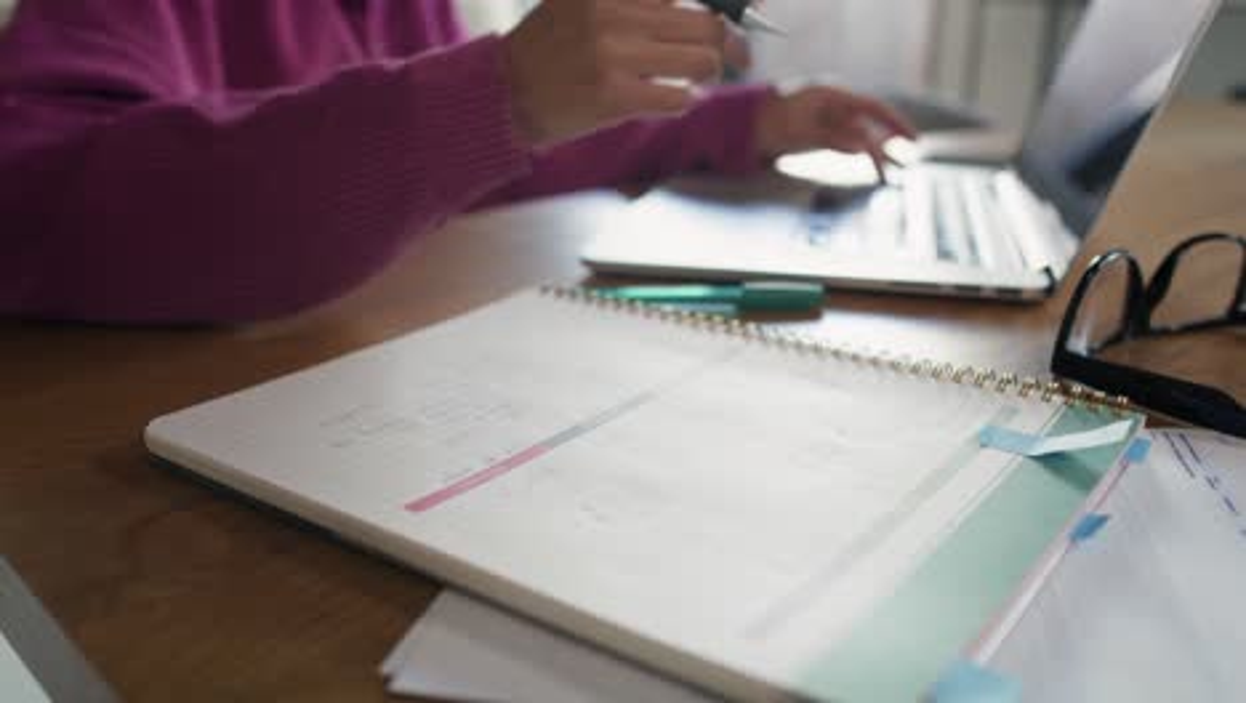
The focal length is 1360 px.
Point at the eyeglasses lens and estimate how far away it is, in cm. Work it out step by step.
Pixel: (1100, 310)
Edge pixels: (1082, 352), (1124, 259)
Span in the image = sqrt((1124 - 1082)^2 + (352 - 259)^2) = 102 px
Real span ≈ 4.7 cm
Depth = focal length * real span / span in the image = 1360 * 4.7 / 102 = 62.7 cm
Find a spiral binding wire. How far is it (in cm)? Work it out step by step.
Pixel: (861, 355)
Edge pixels: (541, 291), (1132, 408)
Span in the image = sqrt((1132 - 541)^2 + (408 - 291)^2) = 602 px
Real span ≈ 21.6 cm
Depth = focal length * real span / span in the image = 1360 * 21.6 / 602 = 48.8 cm
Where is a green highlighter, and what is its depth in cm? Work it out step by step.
Pixel: (725, 296)
Edge pixels: (592, 291), (821, 296)
Span in the image = sqrt((821 - 592)^2 + (296 - 291)^2) = 229 px
Real span ≈ 10.5 cm
Depth = focal length * real span / span in the image = 1360 * 10.5 / 229 = 62.4 cm
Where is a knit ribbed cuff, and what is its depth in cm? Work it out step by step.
Pixel: (469, 118)
Edge pixels: (456, 46), (483, 193)
Span in the image = sqrt((483 - 456)^2 + (193 - 46)^2) = 149 px
Real span ≈ 6.5 cm
Depth = focal length * real span / span in the image = 1360 * 6.5 / 149 = 59.3 cm
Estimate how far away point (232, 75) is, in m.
0.788
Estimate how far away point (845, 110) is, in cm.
86.8
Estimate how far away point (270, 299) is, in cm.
61.2
